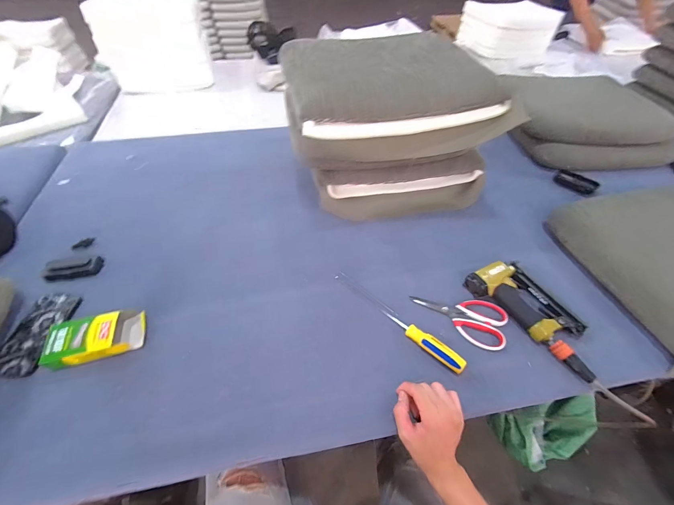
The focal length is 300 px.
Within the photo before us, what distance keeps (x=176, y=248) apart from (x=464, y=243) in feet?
2.188

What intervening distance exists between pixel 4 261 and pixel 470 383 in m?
0.987

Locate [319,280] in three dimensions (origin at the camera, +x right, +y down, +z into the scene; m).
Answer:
(-0.038, 0.060, 0.647)

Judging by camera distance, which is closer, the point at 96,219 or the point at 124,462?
the point at 124,462

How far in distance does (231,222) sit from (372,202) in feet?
1.158

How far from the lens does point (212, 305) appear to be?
0.597 meters

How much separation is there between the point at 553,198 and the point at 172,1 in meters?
2.134

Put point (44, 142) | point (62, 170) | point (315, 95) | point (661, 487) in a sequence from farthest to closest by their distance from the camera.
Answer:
1. point (44, 142)
2. point (661, 487)
3. point (62, 170)
4. point (315, 95)

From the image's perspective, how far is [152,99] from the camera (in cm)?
140.1

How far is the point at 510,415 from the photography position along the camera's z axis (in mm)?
728

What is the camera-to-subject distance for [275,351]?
55.4 centimetres

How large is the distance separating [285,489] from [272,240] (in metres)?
0.487

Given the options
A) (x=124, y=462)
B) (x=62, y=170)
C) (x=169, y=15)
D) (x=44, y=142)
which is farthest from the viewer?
(x=169, y=15)

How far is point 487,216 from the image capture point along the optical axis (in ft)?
2.635

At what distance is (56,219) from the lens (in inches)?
30.96

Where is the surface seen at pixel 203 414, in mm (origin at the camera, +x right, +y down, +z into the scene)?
(-215, 260, 489)

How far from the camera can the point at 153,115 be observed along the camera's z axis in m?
1.367

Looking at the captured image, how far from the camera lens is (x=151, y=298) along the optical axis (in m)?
0.607

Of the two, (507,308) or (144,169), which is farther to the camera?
(144,169)

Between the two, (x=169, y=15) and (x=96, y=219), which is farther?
(x=169, y=15)

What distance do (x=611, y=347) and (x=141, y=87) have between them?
2152mm

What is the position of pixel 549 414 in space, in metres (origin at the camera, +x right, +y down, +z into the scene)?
(0.503, 0.383, 0.721)

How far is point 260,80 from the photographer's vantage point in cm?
167.1
